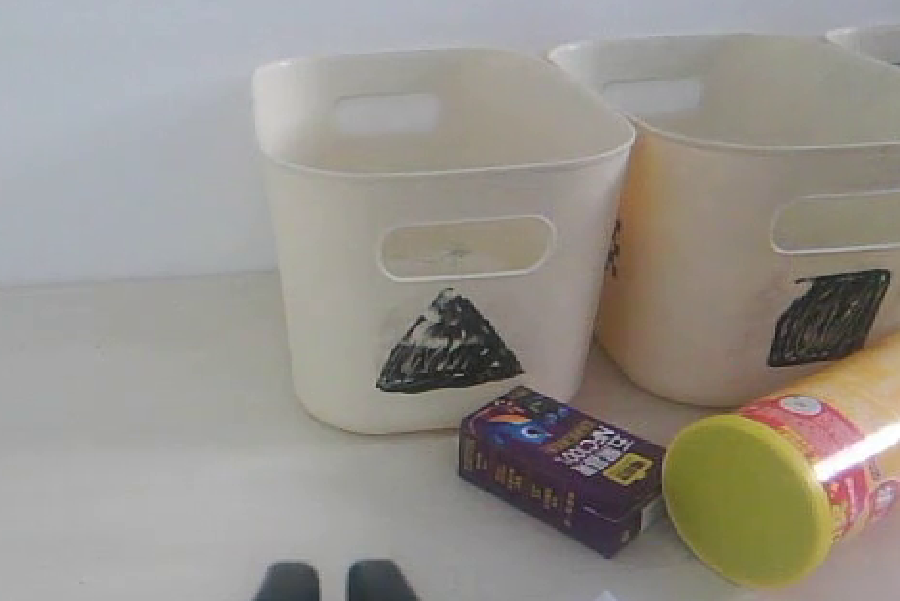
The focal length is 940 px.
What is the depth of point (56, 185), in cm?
63.2
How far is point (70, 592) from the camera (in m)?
0.391
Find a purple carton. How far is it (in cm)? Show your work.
Location: (580, 473)
Edges: (467, 418), (658, 514)
Apparent size = √((658 - 467)² + (514 - 418)²) = 214 px
Physical size ≈ 9.3 cm
Depth = focal length · physical size / apparent size = 940 · 9.3 / 214 = 40.9 cm
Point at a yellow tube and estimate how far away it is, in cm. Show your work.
Location: (776, 480)
Edges: (798, 383), (862, 526)
Apparent size = √((862 - 798)² + (526 - 383)²) = 157 px
Physical size ≈ 6.1 cm
Depth = focal length · physical size / apparent size = 940 · 6.1 / 157 = 36.5 cm
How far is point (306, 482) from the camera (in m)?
0.453
